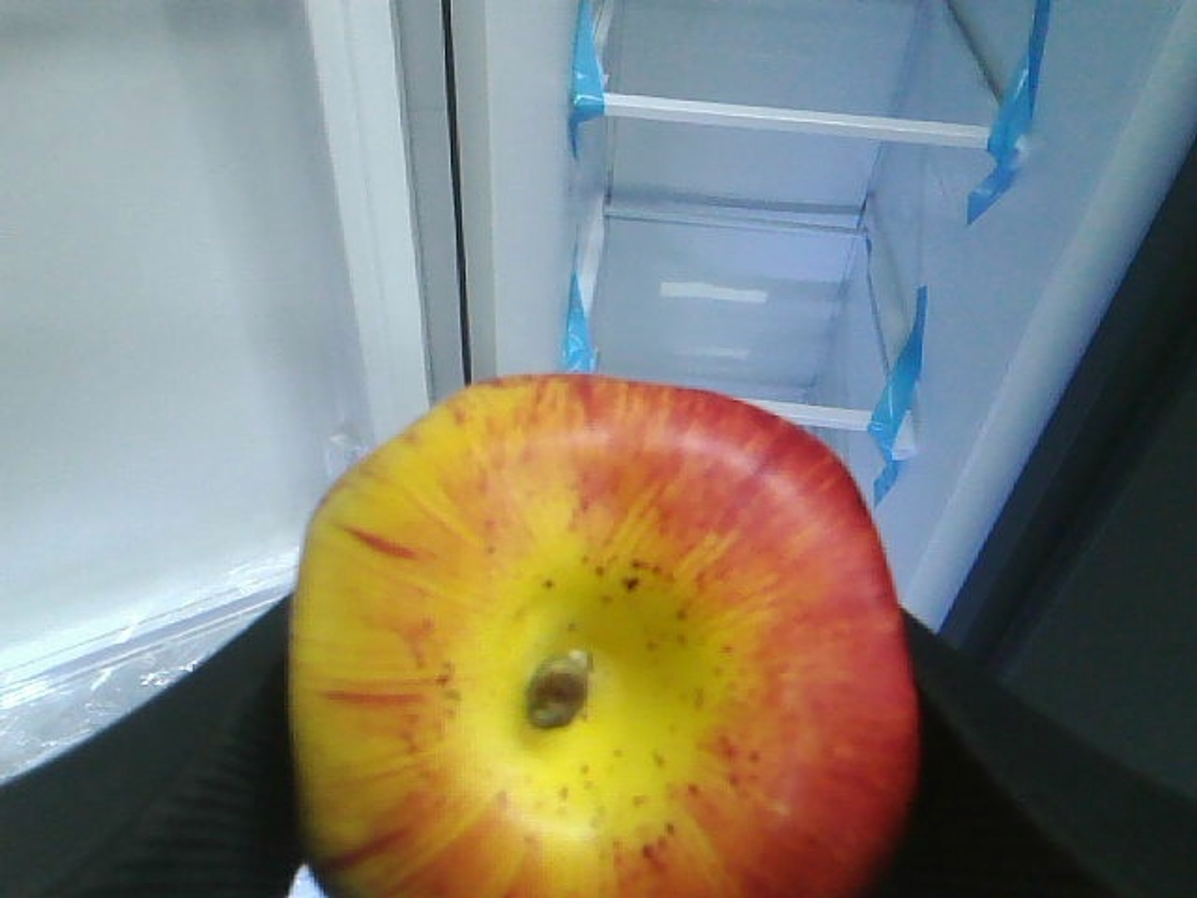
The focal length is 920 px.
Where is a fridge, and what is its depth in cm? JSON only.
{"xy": [749, 318], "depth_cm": 104.8}
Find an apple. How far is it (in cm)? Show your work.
Position in the image: (599, 655)
Edge pixels: (290, 637), (900, 637)
Apparent size = 900 - 290 = 610 px
Physical size ≈ 5.6 cm
Distance from the camera = focal length * physical size / apparent size = 920 * 5.6 / 610 = 8.4 cm
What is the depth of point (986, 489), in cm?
61.2
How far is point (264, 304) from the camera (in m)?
0.423
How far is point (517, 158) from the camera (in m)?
0.503
